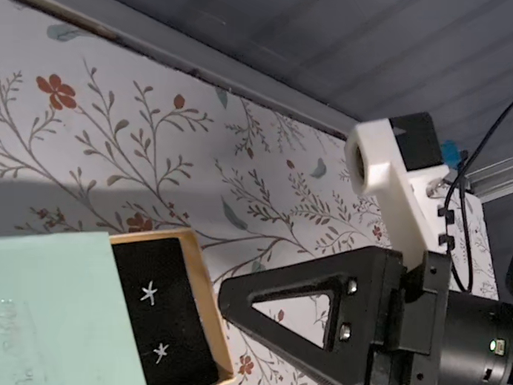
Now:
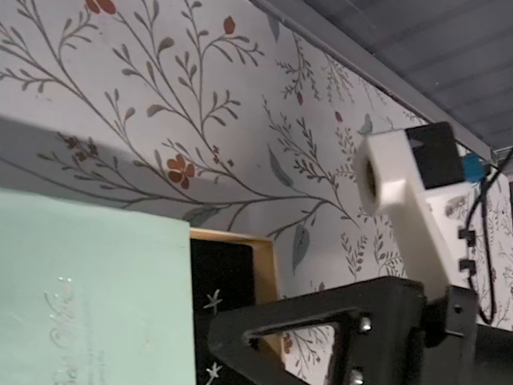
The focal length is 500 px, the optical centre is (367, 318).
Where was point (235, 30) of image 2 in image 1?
[184, 105]
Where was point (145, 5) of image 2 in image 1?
[102, 97]
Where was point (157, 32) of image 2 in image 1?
[113, 116]
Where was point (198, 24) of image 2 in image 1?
[150, 104]
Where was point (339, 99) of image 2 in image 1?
[290, 149]
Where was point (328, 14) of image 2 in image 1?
[279, 76]
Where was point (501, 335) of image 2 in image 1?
moved
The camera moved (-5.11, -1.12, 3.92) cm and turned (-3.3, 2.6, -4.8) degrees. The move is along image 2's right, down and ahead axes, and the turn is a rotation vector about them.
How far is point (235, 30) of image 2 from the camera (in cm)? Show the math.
Match in image 1: (184, 105)
Lens distortion: small, but non-square pixels can throw off triangulation
Estimated depth ≈ 28.6 cm
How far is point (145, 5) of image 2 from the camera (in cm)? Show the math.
Match in image 1: (102, 97)
Lens distortion: small, but non-square pixels can throw off triangulation
Estimated depth ≈ 23.8 cm
